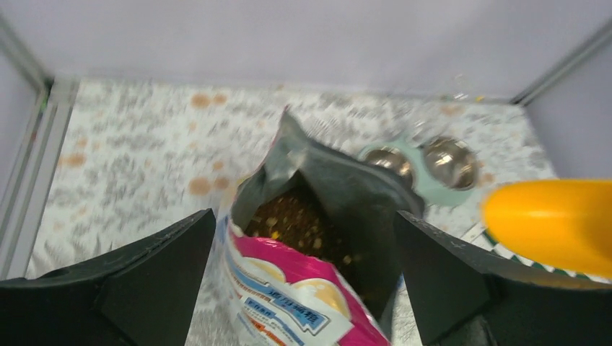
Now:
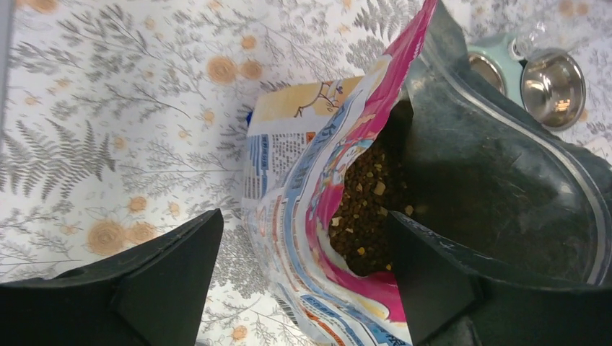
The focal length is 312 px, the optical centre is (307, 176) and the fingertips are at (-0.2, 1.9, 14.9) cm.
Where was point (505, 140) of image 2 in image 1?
[357, 176]
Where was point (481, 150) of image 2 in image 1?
[354, 189]
